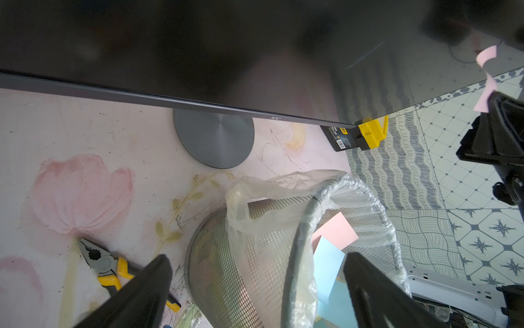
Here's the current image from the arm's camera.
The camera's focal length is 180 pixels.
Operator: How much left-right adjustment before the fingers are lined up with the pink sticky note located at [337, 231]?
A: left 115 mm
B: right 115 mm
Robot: B
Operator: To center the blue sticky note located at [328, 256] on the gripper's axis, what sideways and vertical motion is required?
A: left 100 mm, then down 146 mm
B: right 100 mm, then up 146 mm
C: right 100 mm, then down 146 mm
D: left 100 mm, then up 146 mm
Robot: C
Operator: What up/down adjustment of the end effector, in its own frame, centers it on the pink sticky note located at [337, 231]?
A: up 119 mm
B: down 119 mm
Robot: B
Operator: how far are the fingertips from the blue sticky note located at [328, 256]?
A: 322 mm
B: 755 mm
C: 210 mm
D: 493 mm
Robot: C
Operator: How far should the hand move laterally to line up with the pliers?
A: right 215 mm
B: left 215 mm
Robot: B
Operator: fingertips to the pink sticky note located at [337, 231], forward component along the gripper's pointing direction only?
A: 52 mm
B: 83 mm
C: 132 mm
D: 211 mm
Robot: C
